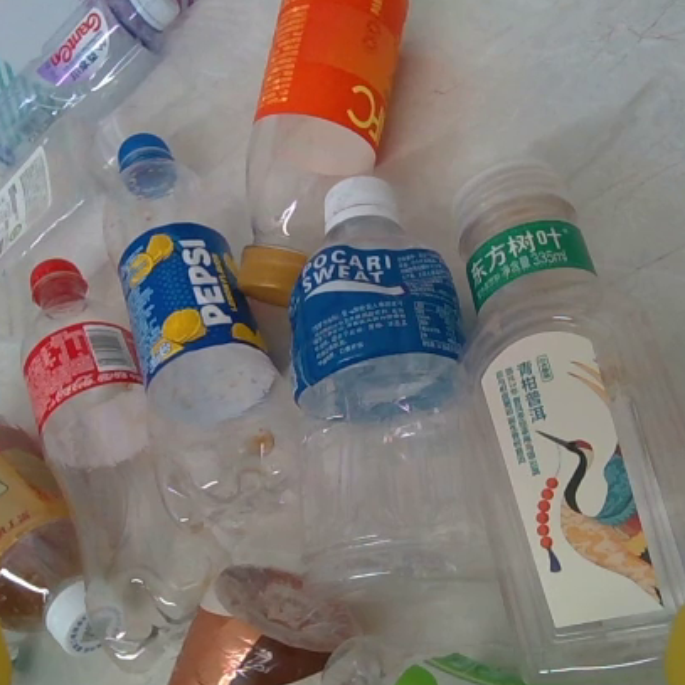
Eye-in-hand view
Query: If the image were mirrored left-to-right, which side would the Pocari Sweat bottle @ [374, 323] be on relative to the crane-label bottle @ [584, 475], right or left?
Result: right
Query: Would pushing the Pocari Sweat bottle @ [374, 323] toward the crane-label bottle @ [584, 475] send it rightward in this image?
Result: yes
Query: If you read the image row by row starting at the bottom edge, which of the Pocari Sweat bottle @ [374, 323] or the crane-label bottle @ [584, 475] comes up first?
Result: the crane-label bottle
